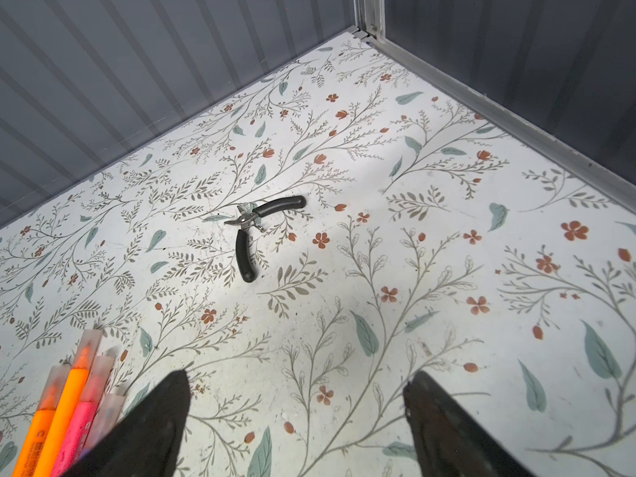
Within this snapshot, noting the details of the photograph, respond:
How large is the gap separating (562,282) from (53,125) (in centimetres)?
64.9

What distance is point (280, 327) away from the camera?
0.776 ft

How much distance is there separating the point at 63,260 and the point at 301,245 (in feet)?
1.094

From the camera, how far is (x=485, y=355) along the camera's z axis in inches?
7.74

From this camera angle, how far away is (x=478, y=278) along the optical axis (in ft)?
0.727

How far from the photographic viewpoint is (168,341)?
253 mm

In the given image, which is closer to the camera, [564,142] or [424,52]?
[564,142]

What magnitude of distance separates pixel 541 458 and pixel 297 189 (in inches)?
10.44

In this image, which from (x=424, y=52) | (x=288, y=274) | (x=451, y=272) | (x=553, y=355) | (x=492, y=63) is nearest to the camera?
(x=553, y=355)

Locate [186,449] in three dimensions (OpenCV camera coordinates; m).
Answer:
(-0.102, 0.151, 0.207)

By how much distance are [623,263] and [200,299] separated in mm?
336

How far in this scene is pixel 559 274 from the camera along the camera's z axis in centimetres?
21.1

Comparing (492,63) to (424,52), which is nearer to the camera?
(492,63)

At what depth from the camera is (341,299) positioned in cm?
23.7

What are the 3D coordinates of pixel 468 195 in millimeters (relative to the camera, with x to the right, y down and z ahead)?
(135, -37, 258)

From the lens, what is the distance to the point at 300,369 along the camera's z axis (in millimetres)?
217

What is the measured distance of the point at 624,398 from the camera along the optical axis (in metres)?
0.173

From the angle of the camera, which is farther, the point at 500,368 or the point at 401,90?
the point at 401,90

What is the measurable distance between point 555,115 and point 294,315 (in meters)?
0.330

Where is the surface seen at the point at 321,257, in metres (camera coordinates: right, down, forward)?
(0.002, 0.017, 0.261)

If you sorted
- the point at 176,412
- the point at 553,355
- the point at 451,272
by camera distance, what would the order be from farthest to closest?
1. the point at 451,272
2. the point at 553,355
3. the point at 176,412

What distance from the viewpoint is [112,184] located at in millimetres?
403

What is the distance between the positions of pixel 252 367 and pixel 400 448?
0.385 ft
